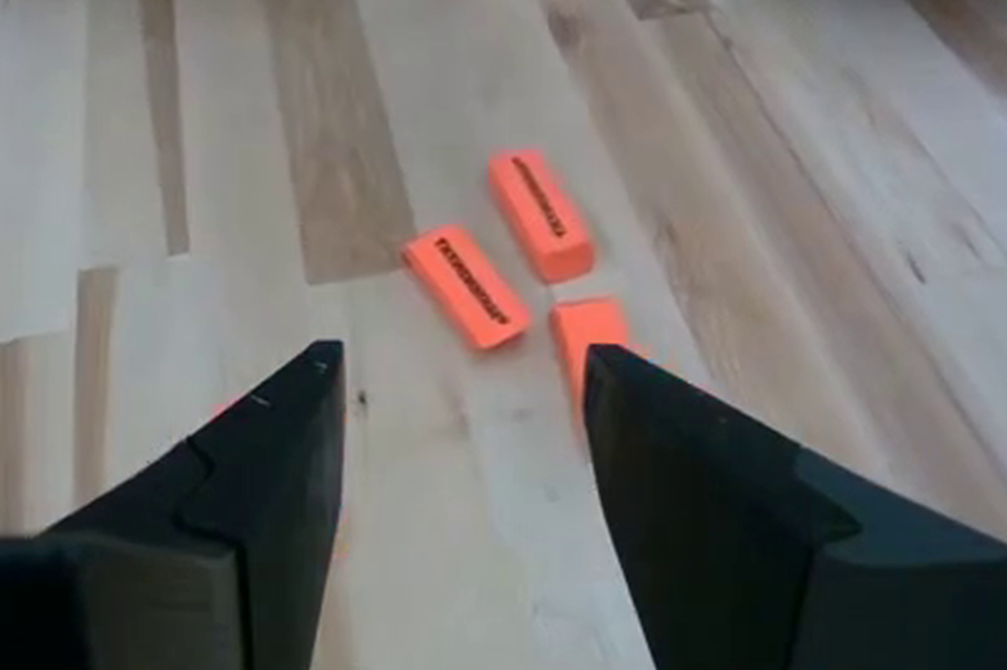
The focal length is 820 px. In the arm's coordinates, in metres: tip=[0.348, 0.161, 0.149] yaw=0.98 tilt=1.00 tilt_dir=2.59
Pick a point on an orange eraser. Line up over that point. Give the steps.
Orange eraser: at (469, 287)
Spot straight below the gripper: (454, 628)
Gap right in the image ≈ 0.010 m
Gap up in the image ≈ 0.111 m
Image right, in the arm's axes = (cos(yaw), sin(yaw)) = (cos(0.98), sin(0.98)) = (0.557, 0.830)
Image up, in the arm's axes = (-sin(yaw), cos(yaw)) = (-0.830, 0.557)
Move = gap right * image right + gap up * image up = 0.010 * (0.557, 0.830) + 0.111 * (-0.830, 0.557) = (-0.087, 0.070) m
New position = tip + move = (0.348, 0.161) + (-0.087, 0.070) = (0.261, 0.231) m
Length of the move = sqrt((-0.087)^2 + 0.070^2) = 0.112 m
Lined up already (within 0.02 m)? 0.112 >= 0.02, so no
